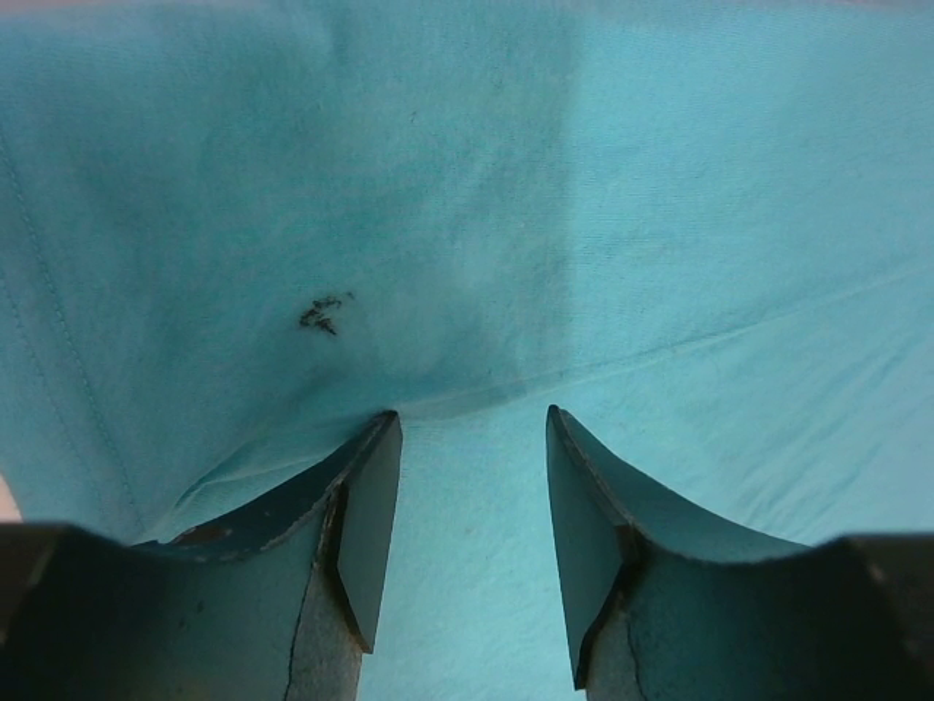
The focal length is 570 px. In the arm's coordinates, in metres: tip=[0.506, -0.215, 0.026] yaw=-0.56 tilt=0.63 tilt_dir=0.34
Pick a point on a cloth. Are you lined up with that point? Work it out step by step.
Cloth: pixel (639, 215)
Going straight down, the gripper lands at: (455, 408)
Gap right in the image: about 0.056 m
Gap up in the image: about 0.048 m
Image right, in the arm's axes = (cos(yaw), sin(yaw)) = (cos(-0.56), sin(-0.56)) = (0.847, -0.531)
Image up, in the arm's axes = (-sin(yaw), cos(yaw)) = (0.531, 0.847)
Move = gap right * image right + gap up * image up = 0.056 * (0.847, -0.531) + 0.048 * (0.531, 0.847) = (0.073, 0.011) m
Goal = tip + move = (0.506, -0.215) + (0.073, 0.011) = (0.579, -0.204) m
Length of the move = sqrt(0.073^2 + 0.011^2) = 0.074 m
Lined up (within 0.02 m)? 0.074 >= 0.02, so no
